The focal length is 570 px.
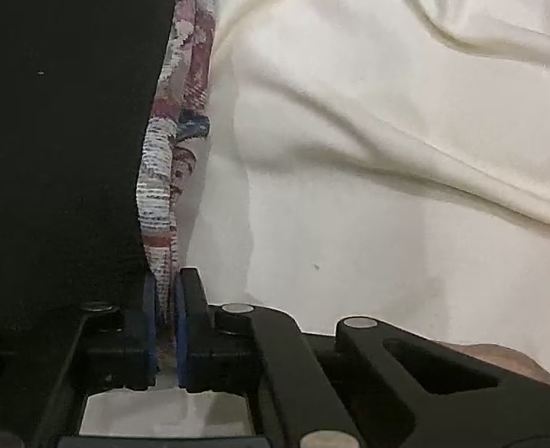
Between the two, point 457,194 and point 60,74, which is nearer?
point 457,194

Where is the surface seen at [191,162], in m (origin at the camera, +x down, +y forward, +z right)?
(-0.021, 0.195, -0.029)

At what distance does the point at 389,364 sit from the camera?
8.3 cm

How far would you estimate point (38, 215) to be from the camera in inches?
7.45

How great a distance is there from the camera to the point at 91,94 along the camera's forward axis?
0.641 ft

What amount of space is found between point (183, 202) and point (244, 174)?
24 mm

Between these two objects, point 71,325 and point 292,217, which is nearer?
point 71,325

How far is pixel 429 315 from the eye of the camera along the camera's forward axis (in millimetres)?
168

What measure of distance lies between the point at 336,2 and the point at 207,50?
5.2 cm

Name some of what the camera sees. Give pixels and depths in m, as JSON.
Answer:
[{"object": "cream bedsheet", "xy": [402, 101], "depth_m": 0.182}]

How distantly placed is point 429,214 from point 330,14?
8.2 cm

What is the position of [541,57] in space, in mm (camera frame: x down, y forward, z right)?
(-50, 167, 90)

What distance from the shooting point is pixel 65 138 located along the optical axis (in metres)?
0.195

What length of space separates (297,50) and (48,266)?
11.6 cm

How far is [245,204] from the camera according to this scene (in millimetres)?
195

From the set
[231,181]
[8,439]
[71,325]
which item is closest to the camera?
[8,439]

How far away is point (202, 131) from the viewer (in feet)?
0.644

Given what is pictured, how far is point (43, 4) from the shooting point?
208mm
